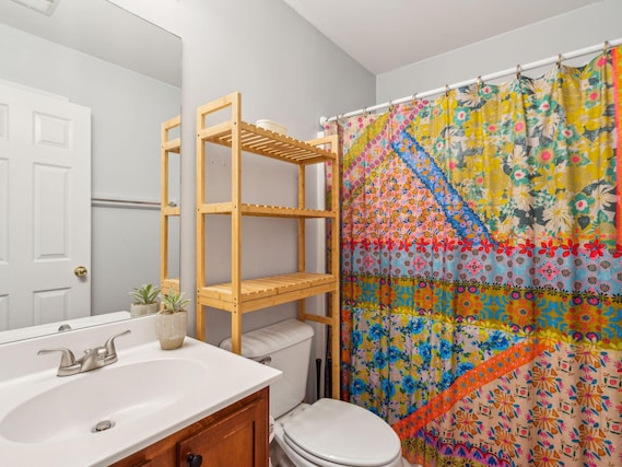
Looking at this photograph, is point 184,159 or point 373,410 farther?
point 373,410

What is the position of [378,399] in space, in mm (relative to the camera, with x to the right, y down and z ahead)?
(389, 945, 1759)

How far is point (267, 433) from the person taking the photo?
95 centimetres

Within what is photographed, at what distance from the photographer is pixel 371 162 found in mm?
1761

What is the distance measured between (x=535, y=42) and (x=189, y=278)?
2.35m

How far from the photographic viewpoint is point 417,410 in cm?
161

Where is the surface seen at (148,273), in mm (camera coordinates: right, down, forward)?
(-608, 152, 1193)

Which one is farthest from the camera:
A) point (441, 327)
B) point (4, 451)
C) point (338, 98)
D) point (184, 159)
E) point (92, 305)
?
point (338, 98)

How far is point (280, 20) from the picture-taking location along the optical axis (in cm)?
167

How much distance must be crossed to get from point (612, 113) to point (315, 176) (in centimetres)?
137

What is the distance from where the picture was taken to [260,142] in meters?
1.43

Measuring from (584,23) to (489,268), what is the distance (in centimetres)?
154

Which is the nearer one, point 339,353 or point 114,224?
point 114,224

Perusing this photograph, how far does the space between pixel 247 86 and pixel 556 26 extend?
6.02 ft

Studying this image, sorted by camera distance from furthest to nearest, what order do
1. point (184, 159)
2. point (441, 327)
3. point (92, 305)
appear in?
1. point (441, 327)
2. point (184, 159)
3. point (92, 305)

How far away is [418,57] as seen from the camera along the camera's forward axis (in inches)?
86.7

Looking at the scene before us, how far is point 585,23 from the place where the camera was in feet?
5.53

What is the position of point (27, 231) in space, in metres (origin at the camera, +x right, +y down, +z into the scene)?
(-0.82, -0.01, 0.94)

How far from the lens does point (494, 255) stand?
141cm

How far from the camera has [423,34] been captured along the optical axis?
194 cm

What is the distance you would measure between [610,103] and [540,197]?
42 cm

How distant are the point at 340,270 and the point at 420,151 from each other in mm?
829

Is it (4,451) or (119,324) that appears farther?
(119,324)
